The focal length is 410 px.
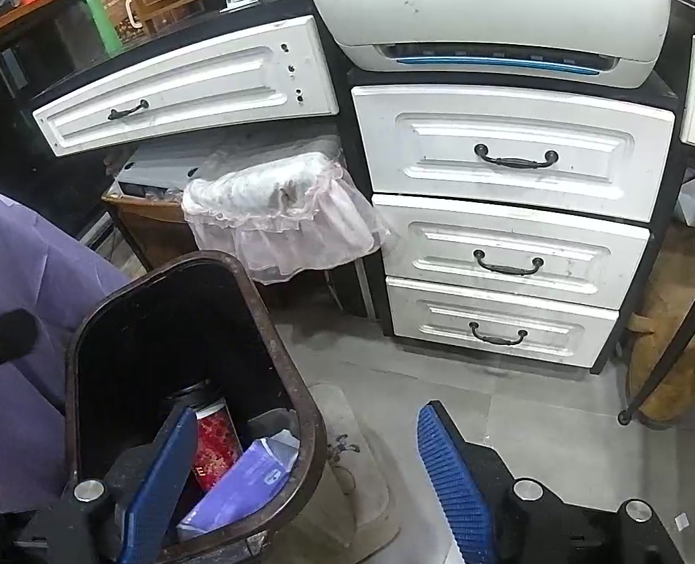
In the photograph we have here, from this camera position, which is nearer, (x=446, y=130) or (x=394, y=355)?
(x=446, y=130)

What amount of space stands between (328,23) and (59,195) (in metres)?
1.551

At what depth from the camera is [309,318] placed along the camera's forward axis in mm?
1035

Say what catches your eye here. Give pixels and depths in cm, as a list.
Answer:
- can (217, 440): 45.0 cm
- packet (254, 480): 38.1 cm
- bin (187, 272): 41.5 cm

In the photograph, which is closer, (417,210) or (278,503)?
(278,503)

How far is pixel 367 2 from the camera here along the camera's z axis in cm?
37.5

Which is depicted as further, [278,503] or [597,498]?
[597,498]

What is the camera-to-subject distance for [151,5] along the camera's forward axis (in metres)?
0.649

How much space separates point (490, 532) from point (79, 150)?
1.020 m

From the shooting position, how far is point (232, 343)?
1.605 ft

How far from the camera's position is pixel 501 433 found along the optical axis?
0.730 meters

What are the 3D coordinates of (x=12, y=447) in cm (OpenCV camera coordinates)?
(-23.7, 11.7, 20.3)

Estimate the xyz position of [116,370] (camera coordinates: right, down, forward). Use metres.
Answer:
(-0.257, 0.098, 0.403)

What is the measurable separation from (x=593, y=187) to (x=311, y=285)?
73.8cm

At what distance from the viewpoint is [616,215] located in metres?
0.481

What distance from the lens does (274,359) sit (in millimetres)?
300

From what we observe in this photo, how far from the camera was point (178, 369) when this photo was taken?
0.482m

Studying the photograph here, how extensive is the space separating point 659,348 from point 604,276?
0.214 meters
